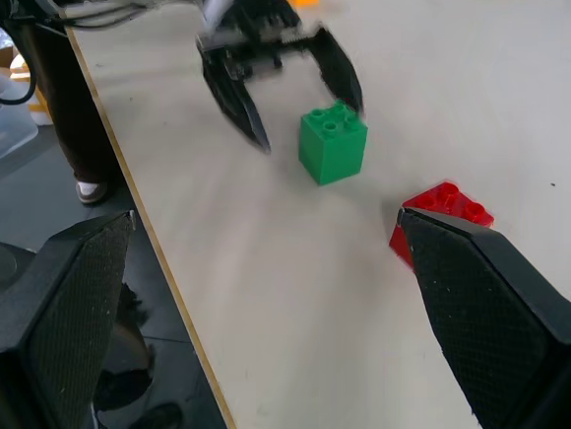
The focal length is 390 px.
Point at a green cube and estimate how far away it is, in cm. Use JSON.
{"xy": [333, 135], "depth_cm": 24.2}
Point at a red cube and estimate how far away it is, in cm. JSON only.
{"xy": [445, 199], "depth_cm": 20.4}
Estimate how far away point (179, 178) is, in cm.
27.9
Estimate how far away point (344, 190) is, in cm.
26.4
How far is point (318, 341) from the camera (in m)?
0.195
